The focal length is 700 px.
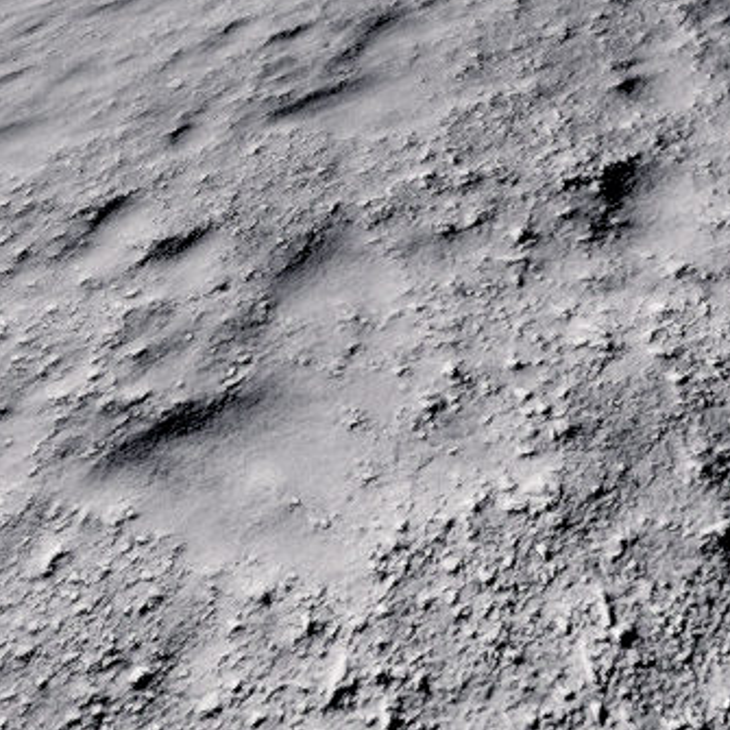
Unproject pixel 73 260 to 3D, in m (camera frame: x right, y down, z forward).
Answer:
(-2.46, -0.88, 5.48)

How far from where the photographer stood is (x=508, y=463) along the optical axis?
145 inches

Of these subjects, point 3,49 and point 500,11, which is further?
point 3,49

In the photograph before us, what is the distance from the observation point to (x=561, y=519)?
3.44 meters

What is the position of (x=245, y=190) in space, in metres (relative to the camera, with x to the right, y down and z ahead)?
(-1.05, -1.52, 5.83)

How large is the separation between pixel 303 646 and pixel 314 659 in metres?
0.07

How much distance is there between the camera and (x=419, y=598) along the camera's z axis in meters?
3.23

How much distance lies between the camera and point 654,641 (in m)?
3.04

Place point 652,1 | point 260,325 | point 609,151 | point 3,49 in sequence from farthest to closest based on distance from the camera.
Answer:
point 3,49, point 652,1, point 609,151, point 260,325

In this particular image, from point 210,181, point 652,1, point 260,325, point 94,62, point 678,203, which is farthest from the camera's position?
point 94,62

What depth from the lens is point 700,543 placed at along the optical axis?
10.9 ft

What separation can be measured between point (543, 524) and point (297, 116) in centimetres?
471

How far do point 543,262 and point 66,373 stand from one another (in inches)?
128

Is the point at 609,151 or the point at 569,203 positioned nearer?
the point at 569,203

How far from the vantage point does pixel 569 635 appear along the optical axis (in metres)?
3.08

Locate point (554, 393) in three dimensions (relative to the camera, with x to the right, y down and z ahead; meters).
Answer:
(0.96, 0.13, 3.97)

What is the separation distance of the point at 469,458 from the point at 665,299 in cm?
161

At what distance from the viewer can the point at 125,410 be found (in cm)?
421

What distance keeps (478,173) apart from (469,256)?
1008 mm

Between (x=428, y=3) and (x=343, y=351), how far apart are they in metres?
5.59

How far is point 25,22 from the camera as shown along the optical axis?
10.6m

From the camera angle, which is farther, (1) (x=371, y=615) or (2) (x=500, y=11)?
(2) (x=500, y=11)

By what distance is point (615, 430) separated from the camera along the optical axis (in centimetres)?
376
